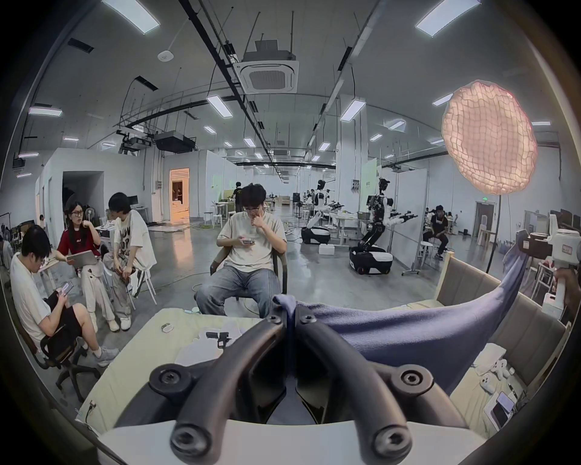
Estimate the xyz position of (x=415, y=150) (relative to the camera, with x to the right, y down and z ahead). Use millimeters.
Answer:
(5848, -3851, 6023)

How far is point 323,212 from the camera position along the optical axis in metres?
3.982

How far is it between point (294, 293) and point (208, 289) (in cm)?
130.2

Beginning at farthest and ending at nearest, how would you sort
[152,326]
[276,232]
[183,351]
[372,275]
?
[372,275], [276,232], [152,326], [183,351]

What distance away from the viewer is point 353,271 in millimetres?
2679

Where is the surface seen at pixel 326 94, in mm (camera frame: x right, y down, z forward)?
(1215, -4708, 4504)

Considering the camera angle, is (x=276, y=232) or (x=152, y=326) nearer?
(x=152, y=326)

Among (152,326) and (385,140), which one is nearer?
(152,326)

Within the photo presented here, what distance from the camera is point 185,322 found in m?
0.772

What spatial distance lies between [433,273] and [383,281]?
4.133 ft

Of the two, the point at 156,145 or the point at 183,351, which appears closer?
the point at 183,351

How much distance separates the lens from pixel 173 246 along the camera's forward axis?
350.4cm

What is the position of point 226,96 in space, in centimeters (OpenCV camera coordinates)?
(-158.6, -335.9, 316.0)

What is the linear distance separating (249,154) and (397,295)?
759.8cm

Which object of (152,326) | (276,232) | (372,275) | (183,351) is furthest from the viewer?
(372,275)

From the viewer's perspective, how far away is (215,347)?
59.0 cm

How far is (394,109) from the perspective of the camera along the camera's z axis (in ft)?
15.186

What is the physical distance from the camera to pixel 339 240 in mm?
4170

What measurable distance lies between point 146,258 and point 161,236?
378.1cm

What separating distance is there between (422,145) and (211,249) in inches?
356.23

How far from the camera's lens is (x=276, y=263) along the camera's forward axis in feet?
4.762

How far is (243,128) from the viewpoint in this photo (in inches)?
239.46

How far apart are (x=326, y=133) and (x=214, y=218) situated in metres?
5.463
